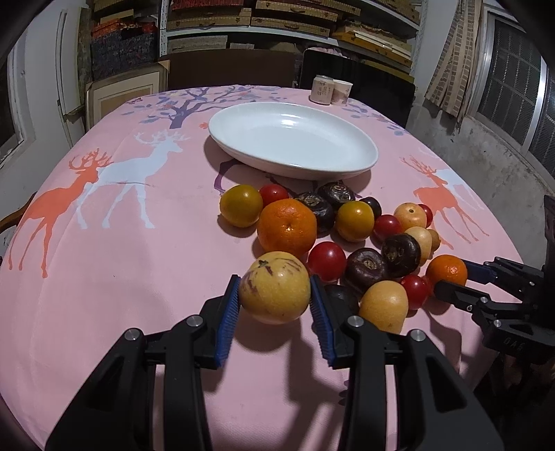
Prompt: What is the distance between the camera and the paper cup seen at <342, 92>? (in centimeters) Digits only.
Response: 55

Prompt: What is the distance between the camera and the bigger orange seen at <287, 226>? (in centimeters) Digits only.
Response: 15

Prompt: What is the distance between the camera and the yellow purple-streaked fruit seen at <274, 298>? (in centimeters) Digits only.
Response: 10

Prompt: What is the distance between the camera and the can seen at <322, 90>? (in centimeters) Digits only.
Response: 53

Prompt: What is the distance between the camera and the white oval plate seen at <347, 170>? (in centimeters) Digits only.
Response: 22

